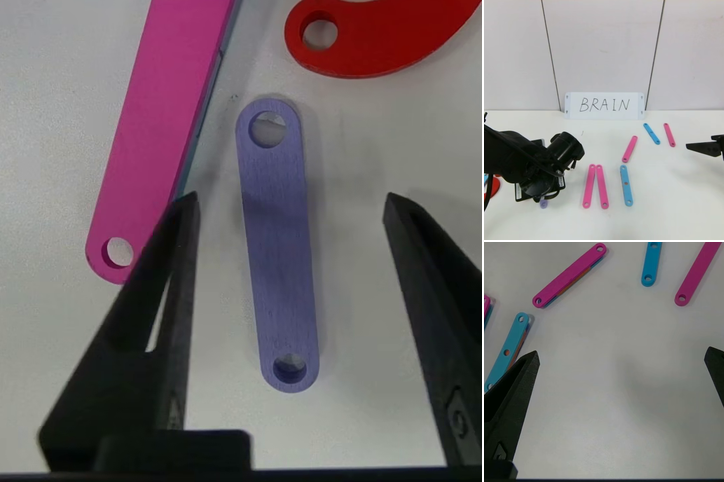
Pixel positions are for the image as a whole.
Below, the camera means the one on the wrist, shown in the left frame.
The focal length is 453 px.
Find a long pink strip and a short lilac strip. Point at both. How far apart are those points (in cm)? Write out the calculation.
Long pink strip: pixel (163, 129), depth ≈ 12.3 cm
Short lilac strip: pixel (278, 248), depth ≈ 13.4 cm
Gap across the image ≈ 4.6 cm
Depth gap = 13.4 - 12.3 = 1.1 cm
Straight-line distance = √(gap across the image² + depth gap²) = √(4.6² + 1.1²) = 4.7 cm
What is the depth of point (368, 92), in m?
0.127
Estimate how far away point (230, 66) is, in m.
0.130
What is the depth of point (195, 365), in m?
0.149
